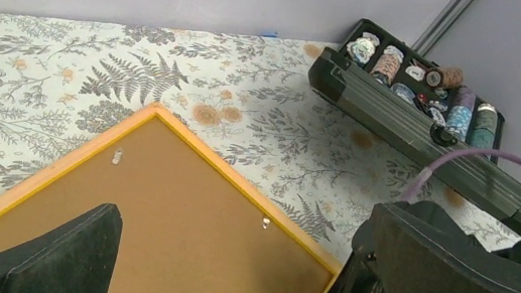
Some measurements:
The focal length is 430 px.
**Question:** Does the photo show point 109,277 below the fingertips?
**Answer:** Yes.

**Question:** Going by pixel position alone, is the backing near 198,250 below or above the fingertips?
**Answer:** In the image, the backing near 198,250 is below the fingertips.

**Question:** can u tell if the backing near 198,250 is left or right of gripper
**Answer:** For the backing near 198,250, it's left.

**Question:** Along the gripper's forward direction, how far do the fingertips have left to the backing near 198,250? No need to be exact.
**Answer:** Roughly 15 centimeters.

